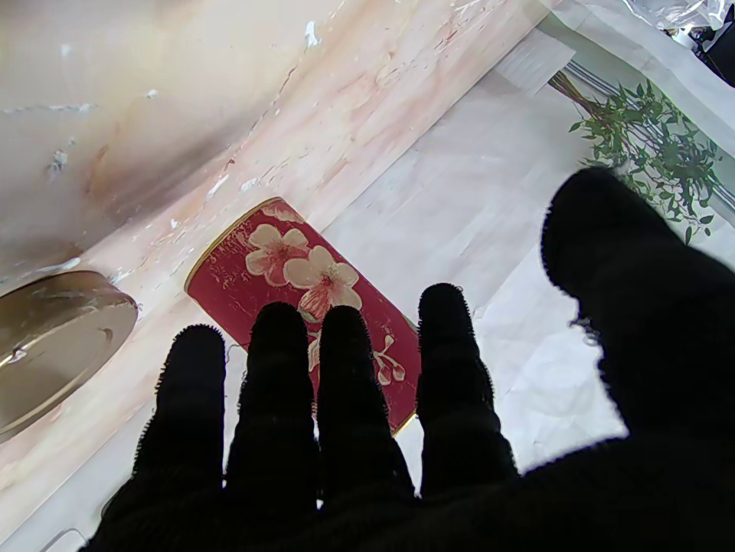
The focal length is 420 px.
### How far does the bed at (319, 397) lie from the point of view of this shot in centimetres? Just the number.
Not in the image

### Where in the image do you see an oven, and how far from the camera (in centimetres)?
Oven not found

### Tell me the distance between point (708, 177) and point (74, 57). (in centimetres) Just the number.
102

